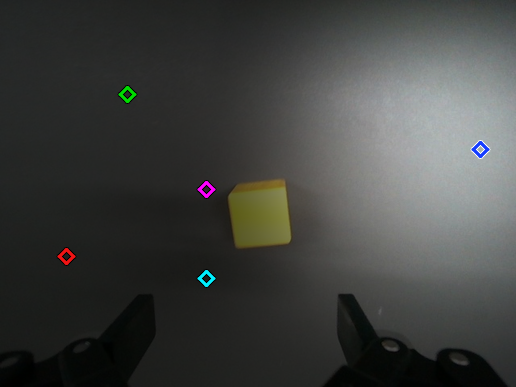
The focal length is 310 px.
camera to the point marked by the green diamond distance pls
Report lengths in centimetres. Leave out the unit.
30.7
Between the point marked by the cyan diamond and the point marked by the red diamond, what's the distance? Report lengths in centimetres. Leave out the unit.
15.7
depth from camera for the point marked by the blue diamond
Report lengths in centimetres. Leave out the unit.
29.9
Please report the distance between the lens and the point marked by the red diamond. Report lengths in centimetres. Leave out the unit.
34.2
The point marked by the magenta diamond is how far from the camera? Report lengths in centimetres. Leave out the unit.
32.0
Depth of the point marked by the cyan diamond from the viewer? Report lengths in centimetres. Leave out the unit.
33.8
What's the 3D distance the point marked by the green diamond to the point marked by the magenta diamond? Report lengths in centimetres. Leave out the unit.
12.1
